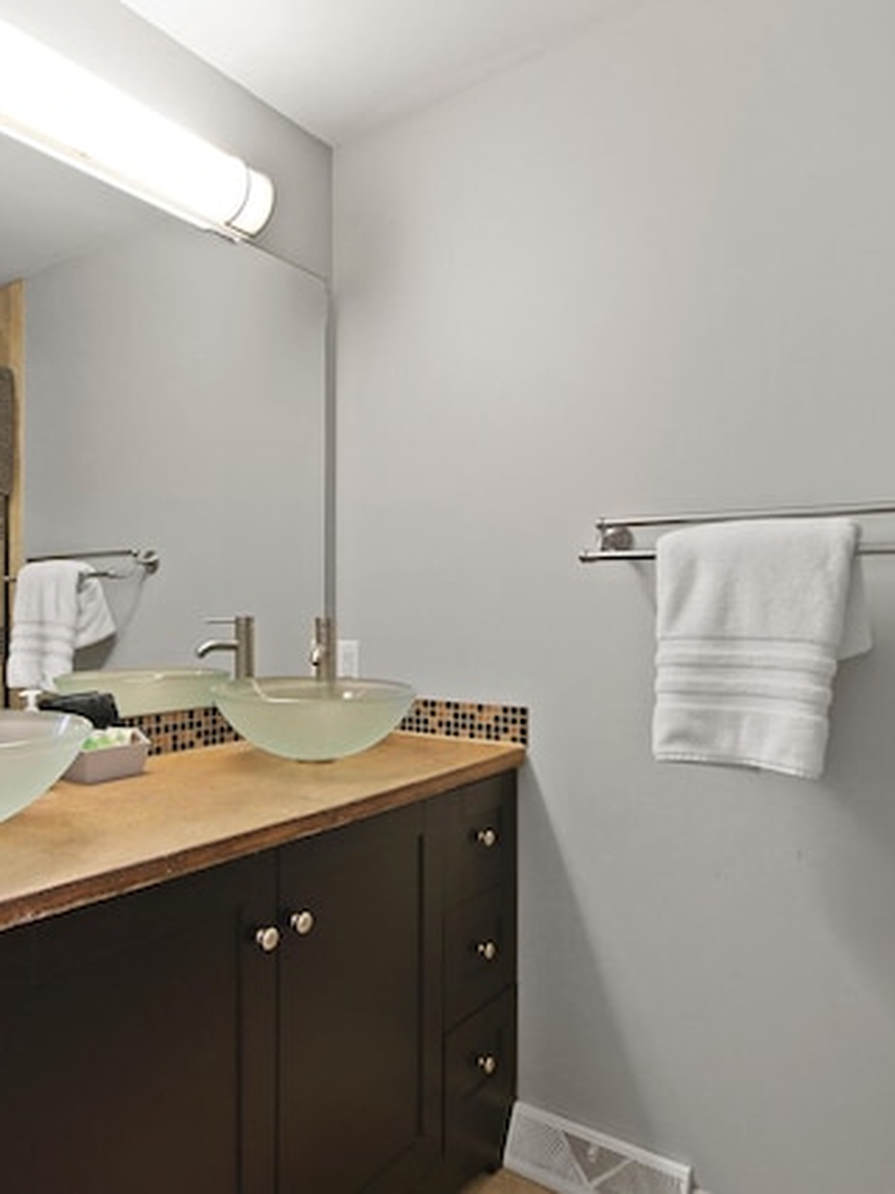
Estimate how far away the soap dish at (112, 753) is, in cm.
146.8
